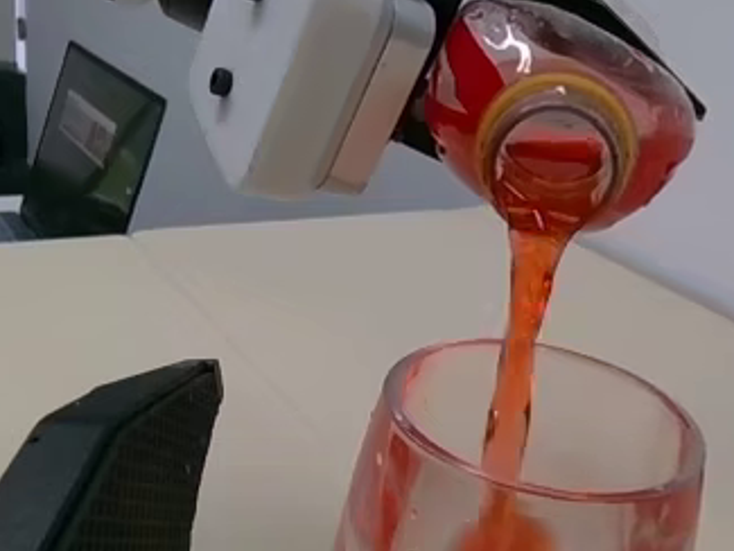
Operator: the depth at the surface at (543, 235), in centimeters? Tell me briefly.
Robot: I'd estimate 18.0 cm.
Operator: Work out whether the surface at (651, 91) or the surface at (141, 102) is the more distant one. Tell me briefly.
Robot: Looks like the surface at (141, 102).
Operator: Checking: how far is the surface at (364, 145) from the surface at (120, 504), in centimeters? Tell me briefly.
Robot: Best guess: 11.4 cm.
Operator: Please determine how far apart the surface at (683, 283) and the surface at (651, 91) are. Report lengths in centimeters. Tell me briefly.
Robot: About 59.1 cm apart.
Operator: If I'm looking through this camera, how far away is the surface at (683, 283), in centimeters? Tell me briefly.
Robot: 72.2 cm from the camera.
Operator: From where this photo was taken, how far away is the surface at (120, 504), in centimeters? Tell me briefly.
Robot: About 7.3 cm from the camera.
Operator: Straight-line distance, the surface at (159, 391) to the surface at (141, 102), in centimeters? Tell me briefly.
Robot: Roughly 82.6 cm in a straight line.
